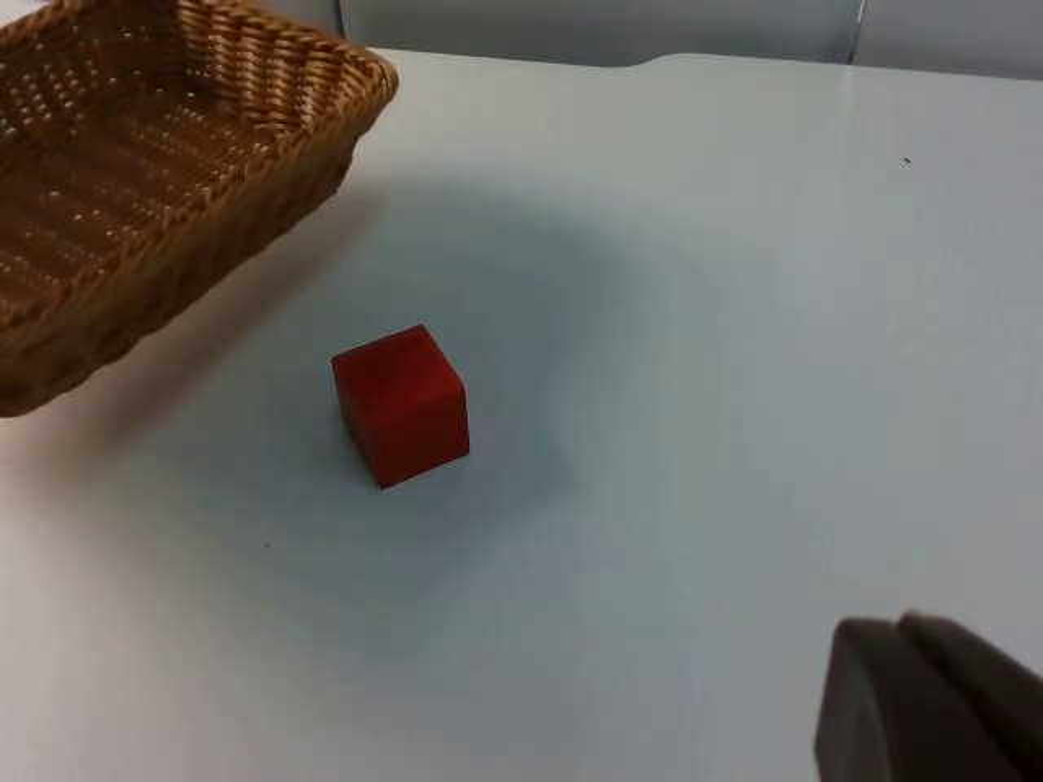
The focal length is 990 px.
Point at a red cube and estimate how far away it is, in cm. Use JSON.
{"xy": [403, 399], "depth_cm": 45.7}
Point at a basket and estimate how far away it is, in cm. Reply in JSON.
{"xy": [175, 131], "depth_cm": 60.9}
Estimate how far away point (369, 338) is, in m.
0.56
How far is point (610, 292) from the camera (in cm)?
58.9
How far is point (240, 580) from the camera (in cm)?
45.4
